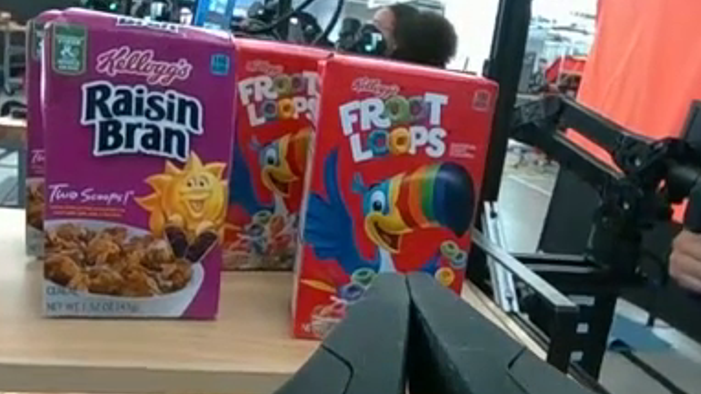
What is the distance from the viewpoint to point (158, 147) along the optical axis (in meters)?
0.252

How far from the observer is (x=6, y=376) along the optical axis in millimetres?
222

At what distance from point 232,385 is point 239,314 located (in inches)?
2.17

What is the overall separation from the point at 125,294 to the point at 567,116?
77.7 centimetres

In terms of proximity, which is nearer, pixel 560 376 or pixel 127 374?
pixel 560 376

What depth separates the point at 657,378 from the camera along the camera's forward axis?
2.947 meters

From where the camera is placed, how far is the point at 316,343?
268 millimetres

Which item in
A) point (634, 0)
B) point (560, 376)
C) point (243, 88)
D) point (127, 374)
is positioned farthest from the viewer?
point (634, 0)

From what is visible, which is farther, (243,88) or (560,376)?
(243,88)

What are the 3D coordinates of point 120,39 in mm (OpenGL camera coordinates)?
(-93, 64, -240)

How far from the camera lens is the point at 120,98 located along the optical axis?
0.245 metres

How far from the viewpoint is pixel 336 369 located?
68 mm

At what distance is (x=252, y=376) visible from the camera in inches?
9.33

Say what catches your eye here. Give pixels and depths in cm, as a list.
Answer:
- red box (389, 195): 25.7 cm
- Raisin Bran box (125, 165): 25.0 cm

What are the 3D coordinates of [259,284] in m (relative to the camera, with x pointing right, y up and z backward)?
(-0.049, -0.048, -0.325)

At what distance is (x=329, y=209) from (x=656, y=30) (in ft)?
13.235

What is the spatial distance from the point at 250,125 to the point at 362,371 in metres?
0.271

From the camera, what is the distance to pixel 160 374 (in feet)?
0.756
